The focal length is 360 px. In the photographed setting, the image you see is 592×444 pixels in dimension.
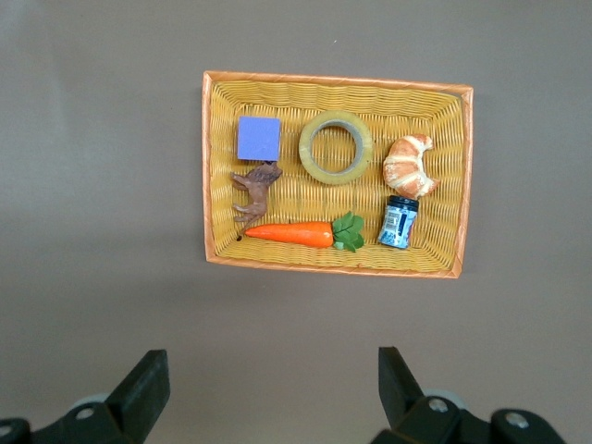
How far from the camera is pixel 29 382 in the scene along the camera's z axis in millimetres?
632

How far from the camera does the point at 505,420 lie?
96 millimetres

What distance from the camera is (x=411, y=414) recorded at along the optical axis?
10.3 centimetres

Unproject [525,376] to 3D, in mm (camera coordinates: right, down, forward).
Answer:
(400, 270, 623)

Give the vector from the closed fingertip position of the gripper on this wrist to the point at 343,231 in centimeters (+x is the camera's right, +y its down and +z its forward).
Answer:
(8.2, -4.7, 40.2)

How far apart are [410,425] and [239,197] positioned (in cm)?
51.7

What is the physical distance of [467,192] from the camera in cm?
52.7

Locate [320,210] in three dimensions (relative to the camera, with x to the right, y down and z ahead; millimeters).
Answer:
(37, -22, 594)

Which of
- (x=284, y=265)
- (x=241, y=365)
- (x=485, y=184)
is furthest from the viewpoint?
(x=241, y=365)

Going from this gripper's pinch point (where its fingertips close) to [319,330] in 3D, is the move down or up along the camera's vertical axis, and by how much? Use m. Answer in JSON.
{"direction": "down", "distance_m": 0.125}

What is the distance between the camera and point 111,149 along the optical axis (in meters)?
0.589

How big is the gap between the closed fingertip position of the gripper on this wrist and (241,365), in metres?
0.507

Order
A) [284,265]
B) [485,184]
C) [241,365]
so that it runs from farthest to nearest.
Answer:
[241,365], [485,184], [284,265]

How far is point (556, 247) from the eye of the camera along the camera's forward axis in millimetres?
596

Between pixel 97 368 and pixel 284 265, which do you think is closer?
pixel 284 265

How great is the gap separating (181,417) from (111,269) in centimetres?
29.3

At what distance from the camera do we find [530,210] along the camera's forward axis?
59.0cm

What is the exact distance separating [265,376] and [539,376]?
1.577ft

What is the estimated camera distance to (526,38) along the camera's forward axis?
558 millimetres

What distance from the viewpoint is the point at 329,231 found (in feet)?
1.861

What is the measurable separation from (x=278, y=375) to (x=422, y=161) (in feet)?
1.427

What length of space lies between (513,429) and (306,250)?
1.598 feet

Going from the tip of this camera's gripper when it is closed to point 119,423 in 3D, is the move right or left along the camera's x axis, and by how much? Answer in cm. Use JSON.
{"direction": "left", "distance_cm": 4.5}

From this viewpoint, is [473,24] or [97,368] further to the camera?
[97,368]

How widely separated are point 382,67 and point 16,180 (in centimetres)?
63.5

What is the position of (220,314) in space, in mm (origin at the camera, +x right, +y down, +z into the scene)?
(-134, 156, 616)

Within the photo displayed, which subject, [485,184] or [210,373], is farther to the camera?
[210,373]
